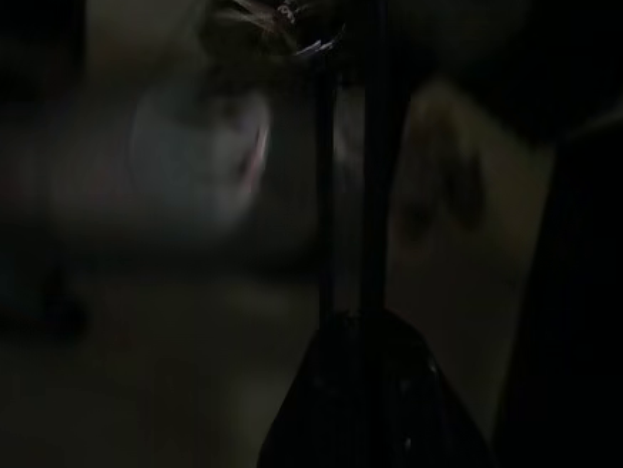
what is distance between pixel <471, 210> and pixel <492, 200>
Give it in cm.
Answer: 3.7
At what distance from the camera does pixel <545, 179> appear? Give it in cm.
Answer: 86.3
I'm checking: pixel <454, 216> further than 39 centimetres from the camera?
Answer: yes
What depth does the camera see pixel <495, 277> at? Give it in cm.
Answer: 84.5
